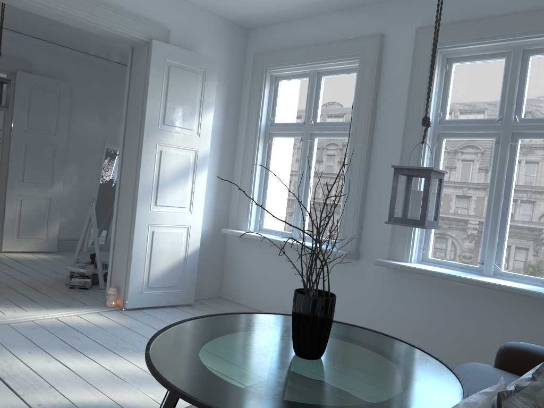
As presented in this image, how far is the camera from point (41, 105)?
20.4 ft

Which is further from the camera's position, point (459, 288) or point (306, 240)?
point (306, 240)

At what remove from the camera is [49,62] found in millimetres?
6347

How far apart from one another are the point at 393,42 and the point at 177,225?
95.6 inches

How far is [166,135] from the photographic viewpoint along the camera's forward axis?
13.7ft

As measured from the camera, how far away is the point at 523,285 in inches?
119

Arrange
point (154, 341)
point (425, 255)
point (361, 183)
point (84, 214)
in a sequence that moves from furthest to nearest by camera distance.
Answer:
point (84, 214), point (361, 183), point (425, 255), point (154, 341)

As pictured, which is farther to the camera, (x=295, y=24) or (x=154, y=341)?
(x=295, y=24)

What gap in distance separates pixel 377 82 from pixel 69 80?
466 centimetres

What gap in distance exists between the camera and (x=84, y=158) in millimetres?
6854

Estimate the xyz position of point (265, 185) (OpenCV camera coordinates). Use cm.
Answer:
(-7, -27, 471)

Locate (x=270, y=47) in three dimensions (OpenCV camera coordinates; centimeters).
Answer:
(-1, -163, 466)

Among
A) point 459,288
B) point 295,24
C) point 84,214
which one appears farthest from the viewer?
point 84,214

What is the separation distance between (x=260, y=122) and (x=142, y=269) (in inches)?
70.6

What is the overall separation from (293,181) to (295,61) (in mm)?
1116

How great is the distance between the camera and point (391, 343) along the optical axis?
229cm

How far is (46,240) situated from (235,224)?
123 inches

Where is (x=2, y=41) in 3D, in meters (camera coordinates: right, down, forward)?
(-3.38, -2.14, 5.90)

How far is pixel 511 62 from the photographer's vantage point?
10.5 feet

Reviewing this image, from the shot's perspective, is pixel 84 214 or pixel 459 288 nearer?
pixel 459 288

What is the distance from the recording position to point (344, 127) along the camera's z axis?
4081 mm

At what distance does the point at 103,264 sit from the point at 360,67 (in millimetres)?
3212

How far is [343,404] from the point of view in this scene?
61.5 inches
